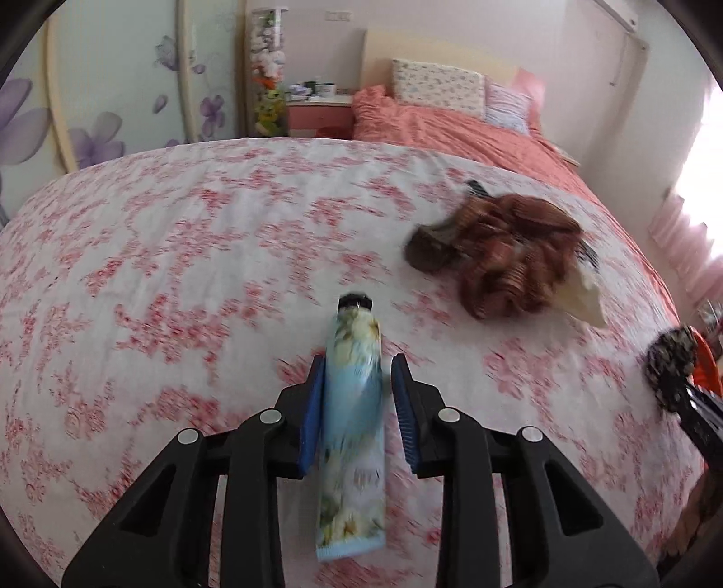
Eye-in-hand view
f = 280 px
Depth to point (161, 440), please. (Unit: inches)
About 3.6 in.

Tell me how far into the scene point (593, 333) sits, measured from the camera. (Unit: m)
About 0.160 m.

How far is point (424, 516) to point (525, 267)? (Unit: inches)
About 5.5 in.

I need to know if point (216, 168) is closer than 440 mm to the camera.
Yes.

